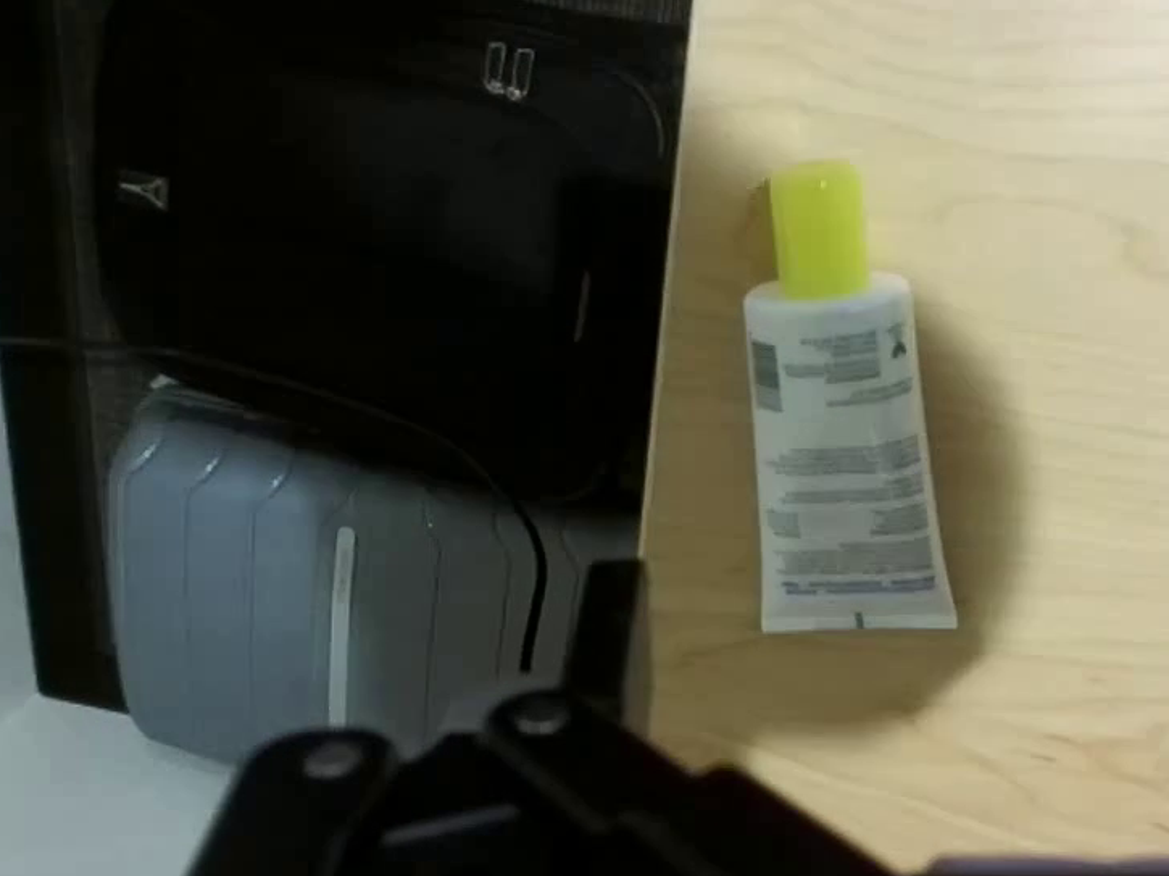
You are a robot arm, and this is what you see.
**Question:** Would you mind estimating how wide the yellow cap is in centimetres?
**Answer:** 2.1

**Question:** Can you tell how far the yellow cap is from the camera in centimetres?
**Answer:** 26.9

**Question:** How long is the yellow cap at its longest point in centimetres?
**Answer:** 3.1

